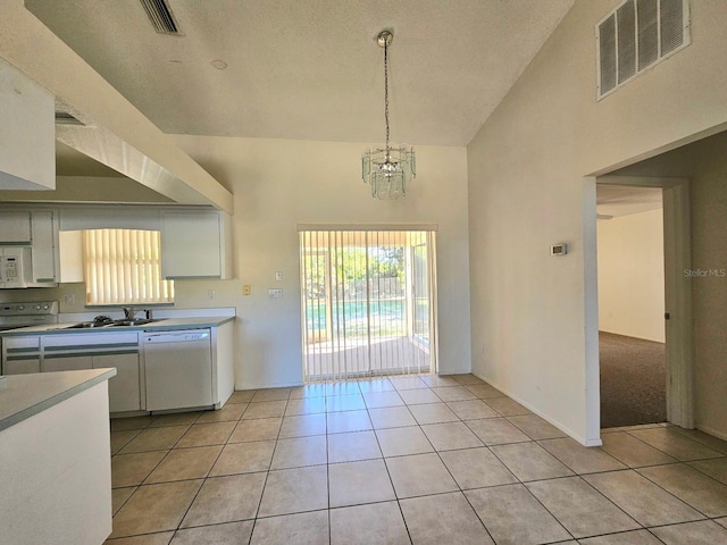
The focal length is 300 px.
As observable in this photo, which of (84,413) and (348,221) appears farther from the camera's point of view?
(348,221)

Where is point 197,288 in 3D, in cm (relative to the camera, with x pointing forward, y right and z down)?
(375, -205, 20)

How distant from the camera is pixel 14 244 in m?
3.14

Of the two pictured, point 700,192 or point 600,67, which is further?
point 700,192

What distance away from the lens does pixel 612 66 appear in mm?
2156

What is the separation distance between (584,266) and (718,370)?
59.6 inches

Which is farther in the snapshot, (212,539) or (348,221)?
(348,221)

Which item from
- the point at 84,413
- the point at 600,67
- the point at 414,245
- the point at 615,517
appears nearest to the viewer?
the point at 84,413

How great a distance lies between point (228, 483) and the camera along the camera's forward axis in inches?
83.2

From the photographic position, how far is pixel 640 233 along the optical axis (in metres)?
6.40

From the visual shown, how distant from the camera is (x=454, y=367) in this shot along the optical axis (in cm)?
427

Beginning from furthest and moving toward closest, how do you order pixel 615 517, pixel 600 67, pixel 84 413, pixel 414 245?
pixel 414 245 > pixel 600 67 > pixel 615 517 > pixel 84 413

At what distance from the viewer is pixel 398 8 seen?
2.41m

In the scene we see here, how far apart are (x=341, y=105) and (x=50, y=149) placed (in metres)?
2.68

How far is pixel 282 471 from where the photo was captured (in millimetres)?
2219

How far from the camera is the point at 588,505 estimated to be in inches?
72.2

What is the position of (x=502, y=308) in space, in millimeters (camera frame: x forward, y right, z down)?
(3549, 1622, 417)

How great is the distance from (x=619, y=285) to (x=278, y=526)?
8143mm

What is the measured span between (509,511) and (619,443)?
1426 millimetres

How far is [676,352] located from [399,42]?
375 cm

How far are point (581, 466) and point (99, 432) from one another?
10.0 feet

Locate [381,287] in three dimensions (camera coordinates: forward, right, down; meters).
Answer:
(4.12, 0.24, 0.21)

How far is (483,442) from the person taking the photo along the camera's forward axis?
8.35ft
